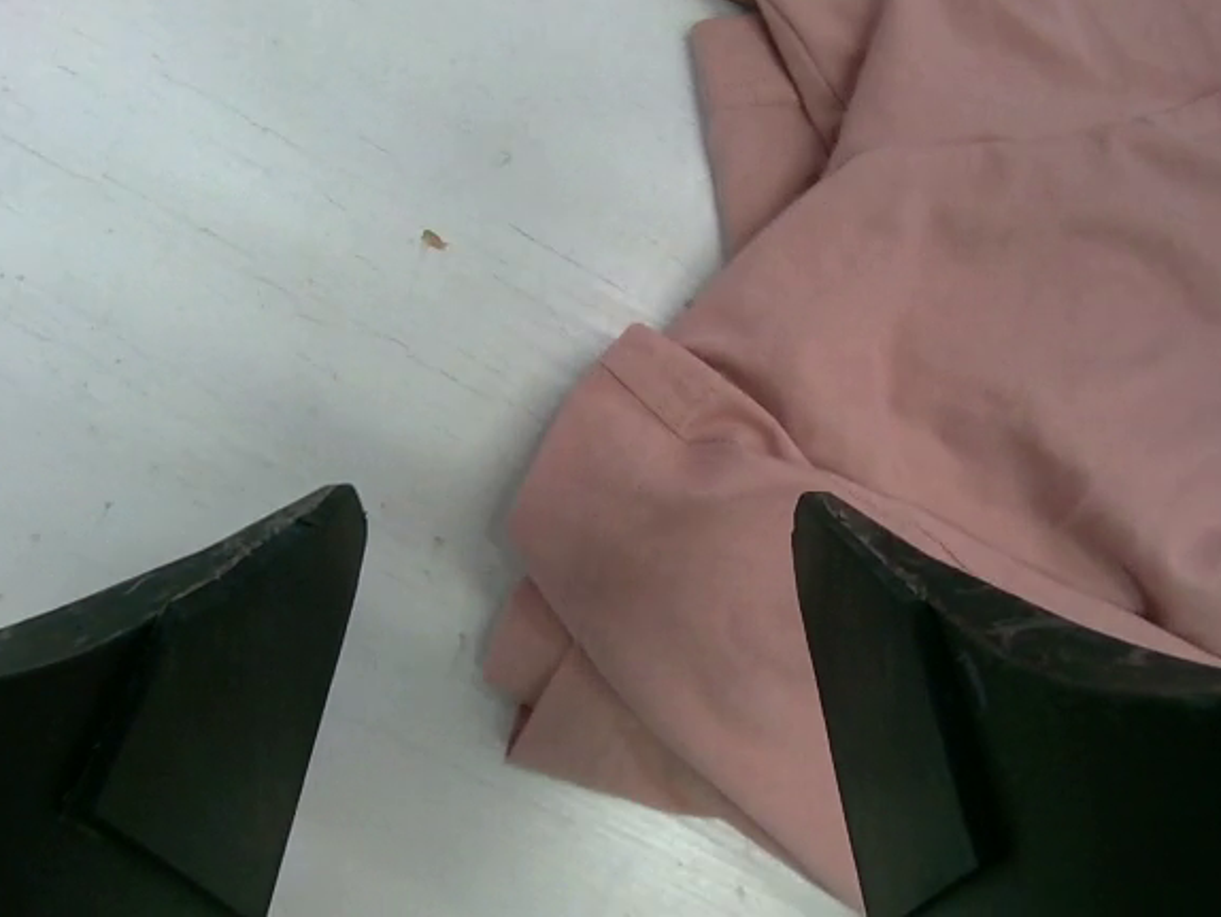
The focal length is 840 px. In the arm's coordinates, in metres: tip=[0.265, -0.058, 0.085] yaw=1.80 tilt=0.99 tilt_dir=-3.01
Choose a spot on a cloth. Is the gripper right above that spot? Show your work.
Cloth: pixel (998, 320)
Where the gripper would land: (550, 504)
Gap right in the image ≈ 0.128 m
Gap up in the image ≈ 0.053 m
Image right, in the arm's axes = (cos(yaw), sin(yaw)) = (cos(1.80), sin(1.80)) = (-0.227, 0.974)
Image up, in the arm's axes = (-sin(yaw), cos(yaw)) = (-0.974, -0.227)
Move = gap right · image right + gap up · image up = 0.128 · (-0.227, 0.974) + 0.053 · (-0.974, -0.227) = (-0.081, 0.113) m
New position = tip + move = (0.265, -0.058) + (-0.081, 0.113) = (0.184, 0.055) m
Distance to move = √((-0.081)² + 0.113²) = 0.139 m
Lined up (within 0.02 m)? 0.139 ≥ 0.02, so no
